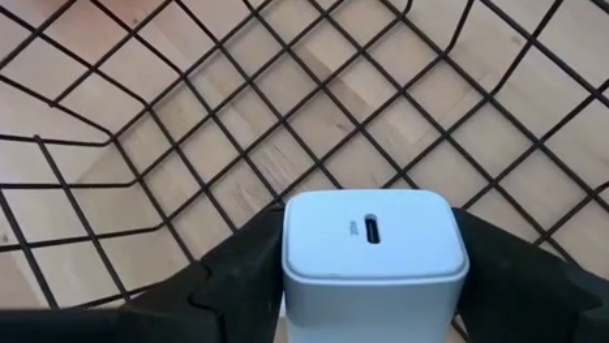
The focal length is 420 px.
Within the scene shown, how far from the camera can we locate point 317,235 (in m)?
0.088

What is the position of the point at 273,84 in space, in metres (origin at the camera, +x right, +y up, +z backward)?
(-0.016, 0.044, -0.212)

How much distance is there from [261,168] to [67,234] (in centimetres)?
11.2

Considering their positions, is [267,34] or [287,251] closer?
[287,251]

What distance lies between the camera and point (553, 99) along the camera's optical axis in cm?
17.5

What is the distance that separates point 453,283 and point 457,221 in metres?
0.018

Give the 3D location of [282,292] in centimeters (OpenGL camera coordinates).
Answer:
(-0.5, -2.7, -9.8)

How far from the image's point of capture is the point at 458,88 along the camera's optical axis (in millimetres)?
187

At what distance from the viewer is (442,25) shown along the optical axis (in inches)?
7.63

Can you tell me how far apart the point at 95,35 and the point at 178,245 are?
0.446 feet

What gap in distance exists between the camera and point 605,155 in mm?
166

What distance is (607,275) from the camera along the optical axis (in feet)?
0.526

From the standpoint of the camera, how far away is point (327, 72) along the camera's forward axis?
0.675 ft

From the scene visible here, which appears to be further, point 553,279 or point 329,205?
point 329,205

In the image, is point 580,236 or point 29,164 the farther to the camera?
point 29,164

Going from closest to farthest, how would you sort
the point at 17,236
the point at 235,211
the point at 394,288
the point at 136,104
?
the point at 394,288 < the point at 17,236 < the point at 235,211 < the point at 136,104

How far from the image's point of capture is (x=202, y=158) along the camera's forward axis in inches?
8.47

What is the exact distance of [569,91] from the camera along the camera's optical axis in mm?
173

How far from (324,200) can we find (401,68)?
0.121m

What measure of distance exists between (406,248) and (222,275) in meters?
0.037

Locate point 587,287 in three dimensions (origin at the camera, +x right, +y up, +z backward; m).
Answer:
(0.043, -0.018, -0.063)

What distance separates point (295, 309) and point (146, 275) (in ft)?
0.484

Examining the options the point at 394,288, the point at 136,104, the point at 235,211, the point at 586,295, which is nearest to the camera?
the point at 586,295
